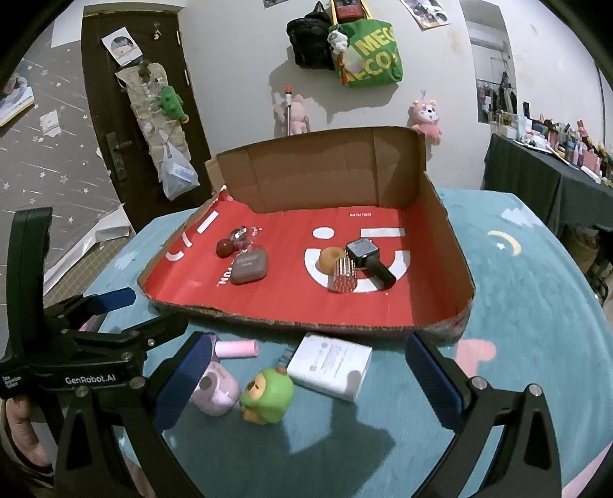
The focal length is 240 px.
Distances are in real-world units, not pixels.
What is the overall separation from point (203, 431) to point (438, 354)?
0.639ft

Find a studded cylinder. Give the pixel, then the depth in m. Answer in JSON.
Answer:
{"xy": [345, 275], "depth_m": 0.237}

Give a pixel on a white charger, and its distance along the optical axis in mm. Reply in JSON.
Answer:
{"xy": [330, 366], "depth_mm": 168}

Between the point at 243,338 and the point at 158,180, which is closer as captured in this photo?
the point at 243,338

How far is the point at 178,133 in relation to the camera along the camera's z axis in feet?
3.524

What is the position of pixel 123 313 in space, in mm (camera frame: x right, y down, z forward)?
(-303, 78, 293)

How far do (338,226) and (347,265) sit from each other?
12.5 cm

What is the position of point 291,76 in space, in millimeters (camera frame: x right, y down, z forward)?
(-90, -1066, 1005)

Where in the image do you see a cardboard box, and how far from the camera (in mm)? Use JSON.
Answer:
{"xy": [326, 180], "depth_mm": 373}

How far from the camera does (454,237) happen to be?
0.176 meters

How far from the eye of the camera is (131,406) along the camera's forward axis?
0.158 feet

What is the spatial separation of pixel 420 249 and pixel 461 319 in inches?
5.74

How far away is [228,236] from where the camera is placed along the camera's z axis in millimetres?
352

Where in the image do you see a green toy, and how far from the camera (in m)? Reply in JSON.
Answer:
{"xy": [266, 395], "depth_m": 0.142}

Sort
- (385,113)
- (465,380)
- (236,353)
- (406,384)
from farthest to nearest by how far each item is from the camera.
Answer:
(385,113), (236,353), (406,384), (465,380)

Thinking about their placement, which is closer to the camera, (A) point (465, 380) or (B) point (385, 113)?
(A) point (465, 380)

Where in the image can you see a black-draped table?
[552,184]

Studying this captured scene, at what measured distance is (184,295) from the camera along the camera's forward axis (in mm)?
285

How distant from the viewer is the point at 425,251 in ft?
0.856

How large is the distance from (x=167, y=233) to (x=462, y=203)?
2.122 ft

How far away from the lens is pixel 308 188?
390 millimetres

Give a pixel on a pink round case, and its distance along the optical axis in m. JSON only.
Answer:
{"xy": [215, 391], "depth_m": 0.163}

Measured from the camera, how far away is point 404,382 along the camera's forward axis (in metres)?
0.165
